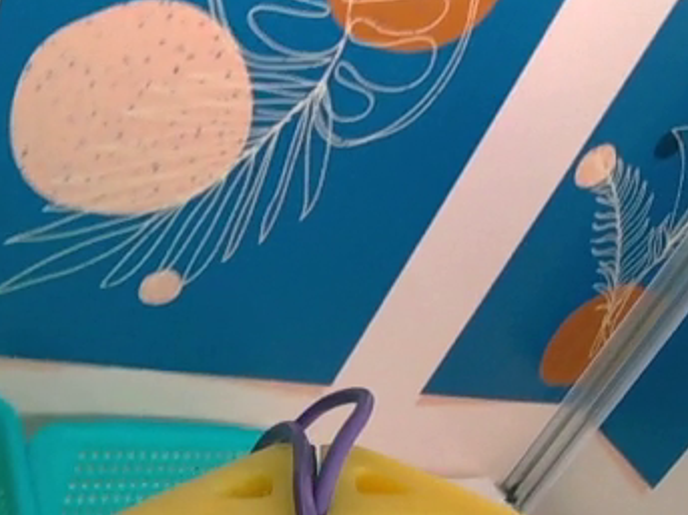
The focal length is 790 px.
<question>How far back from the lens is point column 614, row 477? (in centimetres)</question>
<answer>101.5</answer>
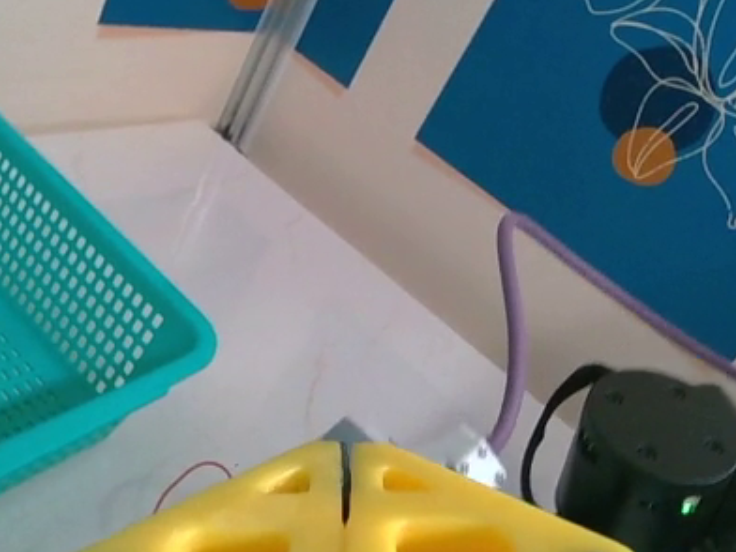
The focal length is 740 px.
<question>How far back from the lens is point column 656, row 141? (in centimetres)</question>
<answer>74.9</answer>
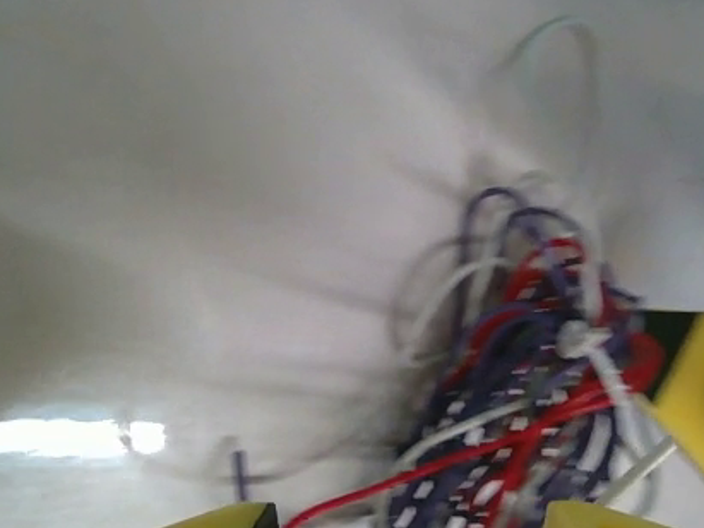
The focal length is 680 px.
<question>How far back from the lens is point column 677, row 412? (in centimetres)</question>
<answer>17.4</answer>
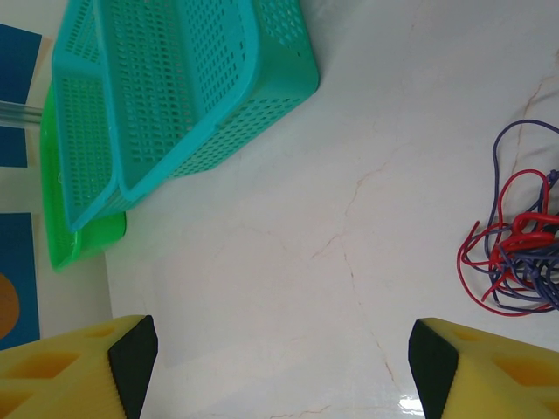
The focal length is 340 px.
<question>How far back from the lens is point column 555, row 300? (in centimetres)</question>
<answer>16.9</answer>
